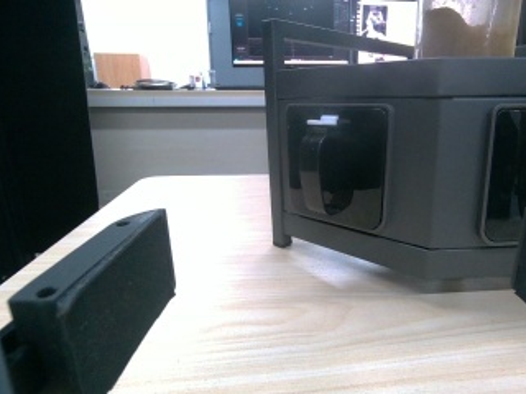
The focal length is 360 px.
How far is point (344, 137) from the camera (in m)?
0.253
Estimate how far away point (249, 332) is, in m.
0.199
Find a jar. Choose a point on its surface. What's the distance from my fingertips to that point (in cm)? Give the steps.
Where the fingertips would meet: pixel (337, 221), depth ~ 11.4 cm
Jar: pixel (466, 28), depth ~ 27.1 cm
Ahead = object depth - fingertip depth = 27.1 - 11.4 = 15.7 cm
Right of the fingertips ~ 11.1 cm
Down from the fingertips ~ -13.7 cm
Total distance = sqrt(ahead**2 + right**2 + down**2) = sqrt(15.7**2 + 11.1**2 + (-13.7)**2) = 23.6 cm
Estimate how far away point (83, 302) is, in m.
0.060
